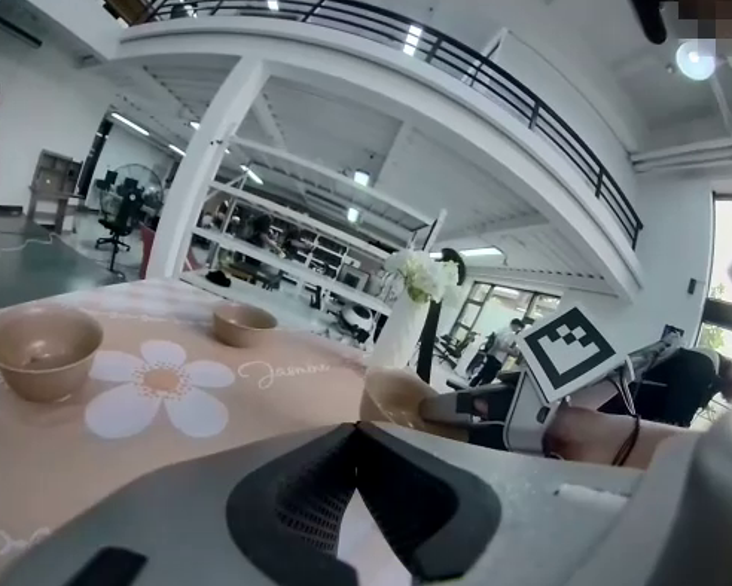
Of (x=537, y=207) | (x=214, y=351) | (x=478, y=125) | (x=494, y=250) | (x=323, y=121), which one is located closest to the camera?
(x=214, y=351)

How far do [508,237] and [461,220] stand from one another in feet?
2.767

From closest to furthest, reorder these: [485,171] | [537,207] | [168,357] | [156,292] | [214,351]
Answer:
[168,357] → [214,351] → [156,292] → [537,207] → [485,171]

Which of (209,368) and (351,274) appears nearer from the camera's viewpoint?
(209,368)

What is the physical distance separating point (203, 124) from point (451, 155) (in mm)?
2502

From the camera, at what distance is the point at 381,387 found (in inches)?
9.21

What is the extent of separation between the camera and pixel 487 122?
5.323 feet

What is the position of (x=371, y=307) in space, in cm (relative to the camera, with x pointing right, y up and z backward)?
(4.5, -12.2, -193.0)

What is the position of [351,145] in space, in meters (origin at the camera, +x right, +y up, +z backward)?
(-0.190, 2.185, -2.999)

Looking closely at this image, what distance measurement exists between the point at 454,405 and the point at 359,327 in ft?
5.578

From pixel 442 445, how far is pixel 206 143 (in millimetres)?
2296

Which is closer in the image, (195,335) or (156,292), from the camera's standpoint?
(195,335)

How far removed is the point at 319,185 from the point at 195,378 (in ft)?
7.602

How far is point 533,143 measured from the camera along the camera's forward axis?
63.35 inches

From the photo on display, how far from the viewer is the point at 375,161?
3.202 m

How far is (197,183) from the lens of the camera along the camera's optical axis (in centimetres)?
150.8

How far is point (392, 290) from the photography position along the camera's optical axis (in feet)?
7.963

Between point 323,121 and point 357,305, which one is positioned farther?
point 323,121

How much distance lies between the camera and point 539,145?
161.7 cm

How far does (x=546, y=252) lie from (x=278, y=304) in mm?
3998

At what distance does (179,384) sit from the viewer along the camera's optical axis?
0.191 metres

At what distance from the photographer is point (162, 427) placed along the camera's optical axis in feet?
0.439

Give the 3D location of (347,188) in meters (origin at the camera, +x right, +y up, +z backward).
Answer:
(-0.163, 0.956, -1.947)
